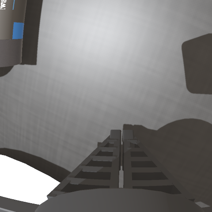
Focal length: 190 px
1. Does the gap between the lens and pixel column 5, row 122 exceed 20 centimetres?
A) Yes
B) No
B) No
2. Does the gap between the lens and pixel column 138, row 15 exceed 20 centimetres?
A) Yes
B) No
B) No
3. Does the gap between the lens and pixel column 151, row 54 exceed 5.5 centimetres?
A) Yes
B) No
A) Yes
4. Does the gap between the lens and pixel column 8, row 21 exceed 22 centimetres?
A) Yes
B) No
B) No
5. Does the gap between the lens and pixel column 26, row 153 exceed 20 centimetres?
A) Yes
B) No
B) No
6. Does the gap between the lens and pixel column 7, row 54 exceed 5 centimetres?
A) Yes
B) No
A) Yes
